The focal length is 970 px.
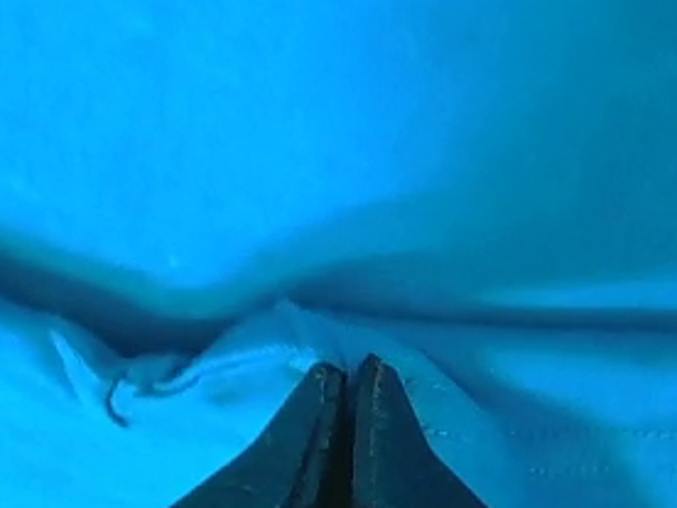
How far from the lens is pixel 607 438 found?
0.176 meters

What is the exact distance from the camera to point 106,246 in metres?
0.166

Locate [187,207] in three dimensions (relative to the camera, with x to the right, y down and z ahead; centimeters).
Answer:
(-2.5, -0.8, 16.0)

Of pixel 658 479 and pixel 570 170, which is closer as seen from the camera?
pixel 570 170

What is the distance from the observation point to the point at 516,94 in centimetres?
14.3

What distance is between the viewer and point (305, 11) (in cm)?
13.8

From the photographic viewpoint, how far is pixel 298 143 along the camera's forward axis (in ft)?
0.496

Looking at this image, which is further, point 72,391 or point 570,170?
point 72,391

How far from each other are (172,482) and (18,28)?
0.094 meters

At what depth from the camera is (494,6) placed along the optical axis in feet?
0.443

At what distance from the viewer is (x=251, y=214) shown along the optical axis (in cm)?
16.0

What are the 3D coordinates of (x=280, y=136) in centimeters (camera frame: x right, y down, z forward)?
(-0.9, -1.8, 15.0)

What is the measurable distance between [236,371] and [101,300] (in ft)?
0.091

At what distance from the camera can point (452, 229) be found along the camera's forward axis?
0.158 meters

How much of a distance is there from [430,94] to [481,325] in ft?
0.146

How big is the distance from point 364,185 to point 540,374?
46mm

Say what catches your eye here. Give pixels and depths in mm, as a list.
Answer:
- teal shirt [369,50]: 141 mm

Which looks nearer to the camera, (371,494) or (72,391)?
(371,494)
